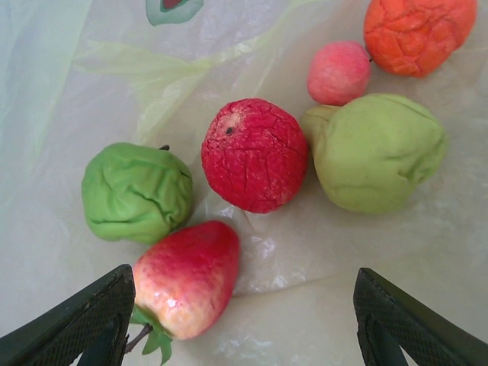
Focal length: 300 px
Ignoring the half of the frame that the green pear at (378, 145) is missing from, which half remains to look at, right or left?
right

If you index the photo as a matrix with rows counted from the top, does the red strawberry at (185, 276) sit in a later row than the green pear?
yes

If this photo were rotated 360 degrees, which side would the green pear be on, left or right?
right

